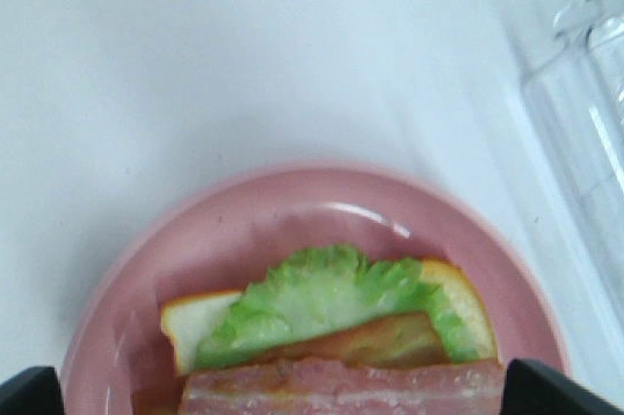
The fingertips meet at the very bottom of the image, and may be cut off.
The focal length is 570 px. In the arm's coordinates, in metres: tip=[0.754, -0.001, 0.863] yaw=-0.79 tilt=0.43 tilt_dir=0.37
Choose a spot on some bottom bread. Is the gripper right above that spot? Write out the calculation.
Bottom bread: pixel (187, 325)
Going straight down, the gripper lands at: (228, 341)
Error right in the image ~ -0.016 m
Error up in the image ~ 0.006 m
Image right, in the arm's axes = (cos(yaw), sin(yaw)) = (cos(-0.79), sin(-0.79)) = (0.704, -0.710)
Image up, in the arm's axes = (-sin(yaw), cos(yaw)) = (0.710, 0.704)
Move = error right * image right + error up * image up = -0.016 * (0.704, -0.710) + 0.006 * (0.710, 0.704) = (-0.007, 0.016) m
Goal = tip + move = (0.754, -0.001) + (-0.007, 0.016) = (0.747, 0.015) m
Distance to move = sqrt((-0.007)**2 + 0.016**2) = 0.017 m
Lined up (within 0.02 m)? 0.017 < 0.02, so yes
